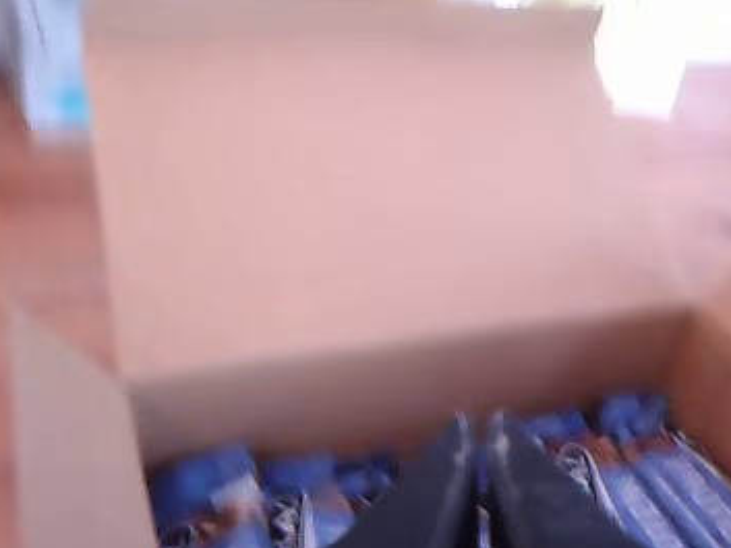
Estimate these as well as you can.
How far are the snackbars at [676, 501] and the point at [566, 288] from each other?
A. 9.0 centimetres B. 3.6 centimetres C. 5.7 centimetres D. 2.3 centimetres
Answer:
A
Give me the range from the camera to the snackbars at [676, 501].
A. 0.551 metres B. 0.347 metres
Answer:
B
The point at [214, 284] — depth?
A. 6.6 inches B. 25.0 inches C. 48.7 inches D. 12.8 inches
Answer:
D
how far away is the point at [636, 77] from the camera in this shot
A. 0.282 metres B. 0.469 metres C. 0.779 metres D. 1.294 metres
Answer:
C
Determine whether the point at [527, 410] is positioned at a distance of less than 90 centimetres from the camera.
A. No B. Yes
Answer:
B
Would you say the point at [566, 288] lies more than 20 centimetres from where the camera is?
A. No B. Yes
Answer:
B
